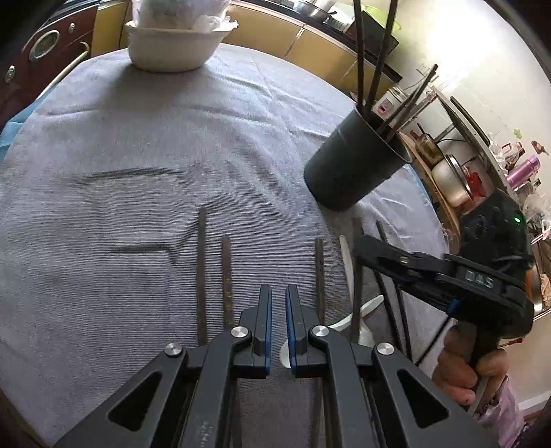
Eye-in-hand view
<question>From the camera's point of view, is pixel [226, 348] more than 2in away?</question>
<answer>yes</answer>
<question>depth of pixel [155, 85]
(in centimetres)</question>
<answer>about 20.1cm</answer>
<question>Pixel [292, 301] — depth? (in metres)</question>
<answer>about 0.101m</answer>
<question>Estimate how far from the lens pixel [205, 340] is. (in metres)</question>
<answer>about 0.124m</answer>
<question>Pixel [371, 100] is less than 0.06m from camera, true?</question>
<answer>no</answer>
